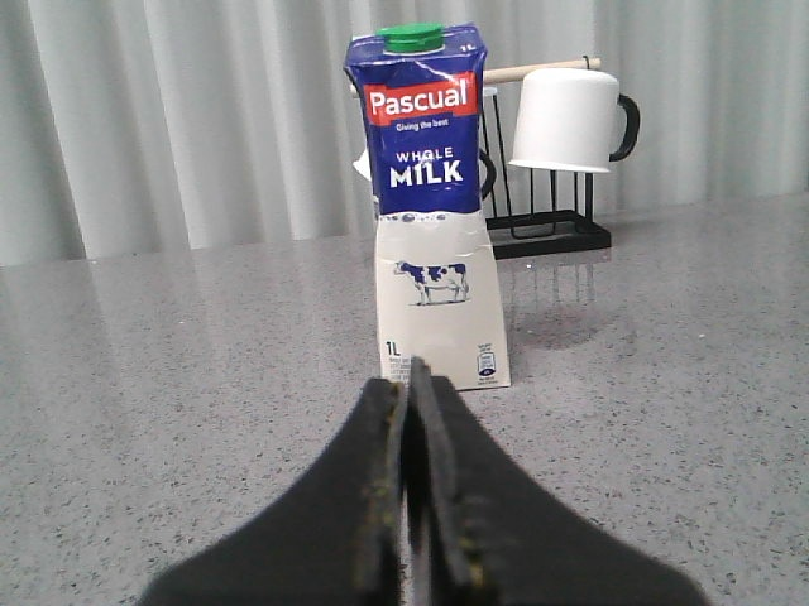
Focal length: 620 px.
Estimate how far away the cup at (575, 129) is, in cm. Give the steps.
Real size ≈ 8.7 cm
Edge pixels: (571, 170), (582, 70)
Size in the image = sqrt((582 - 571)^2 + (170 - 70)^2) = 101 px
Distance = focal length * real size / size in the image = 620 * 8.7 / 101 = 53.4 cm
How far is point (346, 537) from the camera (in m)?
0.064
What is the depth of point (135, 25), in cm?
72.2
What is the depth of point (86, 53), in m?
0.726
